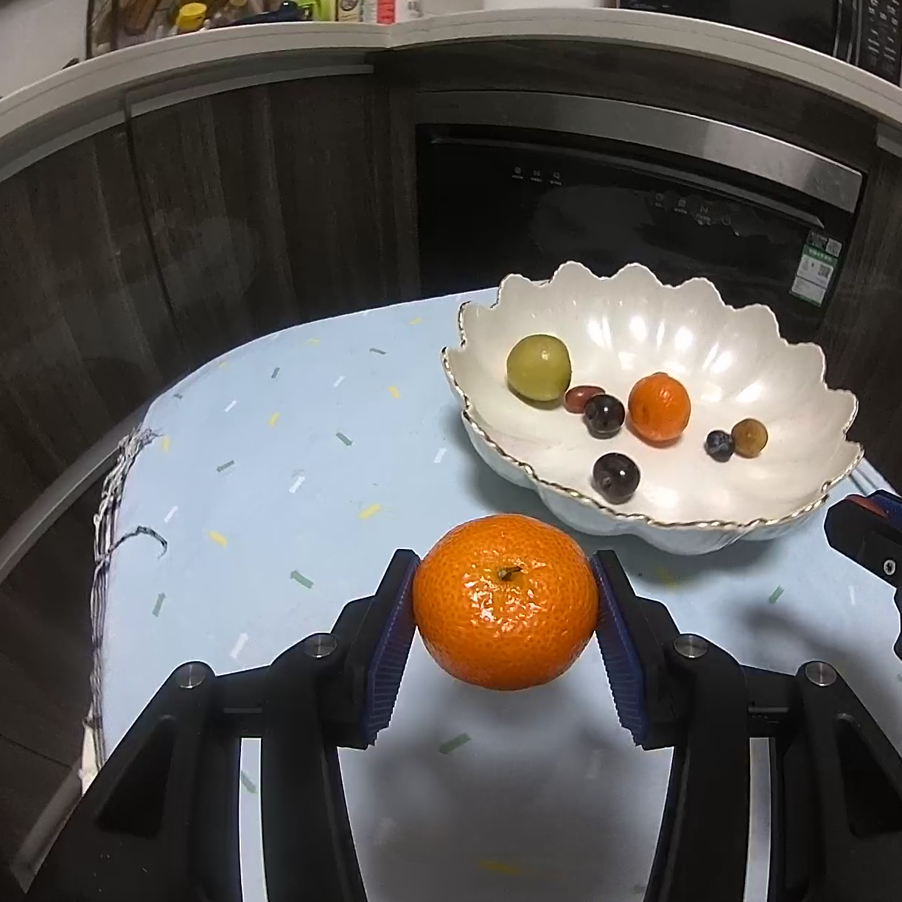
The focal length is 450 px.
Suppose a depth-based mist overlay is applied to the picture. Which of the green fruit located at (539,361) or the mandarin located at (502,597) would be hidden less by the mist?

The mandarin.

In a re-render with exponential distance fog, which would show weaker contrast, the mandarin located at (502,597) or the green fruit located at (539,361)?

The green fruit.

